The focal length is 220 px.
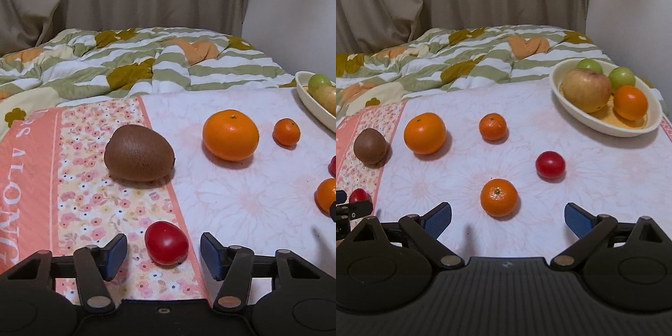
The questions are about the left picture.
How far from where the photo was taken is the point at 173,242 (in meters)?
0.15

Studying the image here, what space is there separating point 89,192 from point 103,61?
0.72 meters

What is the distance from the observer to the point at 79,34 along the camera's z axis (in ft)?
3.00

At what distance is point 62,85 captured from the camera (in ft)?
1.97

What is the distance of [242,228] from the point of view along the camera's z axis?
0.18 m

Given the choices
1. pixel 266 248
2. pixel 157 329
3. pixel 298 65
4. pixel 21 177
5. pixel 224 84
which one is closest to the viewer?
pixel 157 329

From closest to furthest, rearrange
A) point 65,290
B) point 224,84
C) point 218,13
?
point 65,290 < point 224,84 < point 218,13

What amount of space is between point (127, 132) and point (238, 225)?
12.6 cm

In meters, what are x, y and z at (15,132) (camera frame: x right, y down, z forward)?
(-0.191, -0.049, 0.230)

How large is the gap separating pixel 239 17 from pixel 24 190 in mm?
1496

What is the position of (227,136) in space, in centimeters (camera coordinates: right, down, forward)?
(5.6, -3.0, 20.1)

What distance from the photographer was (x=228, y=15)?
1179 millimetres

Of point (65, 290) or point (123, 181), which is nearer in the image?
point (65, 290)

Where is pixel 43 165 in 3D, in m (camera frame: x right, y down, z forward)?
(-0.130, -0.005, 0.207)

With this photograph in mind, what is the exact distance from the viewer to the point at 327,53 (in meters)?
0.70

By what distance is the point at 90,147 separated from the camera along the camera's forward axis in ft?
0.75

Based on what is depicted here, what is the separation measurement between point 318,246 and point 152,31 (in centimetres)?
116.4

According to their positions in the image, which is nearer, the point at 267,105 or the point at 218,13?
the point at 267,105

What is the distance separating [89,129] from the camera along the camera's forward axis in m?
0.25

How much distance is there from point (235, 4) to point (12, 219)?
1.53 m

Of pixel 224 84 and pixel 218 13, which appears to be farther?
pixel 218 13

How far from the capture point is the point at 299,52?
85.2cm

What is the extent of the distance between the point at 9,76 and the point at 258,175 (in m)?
0.88
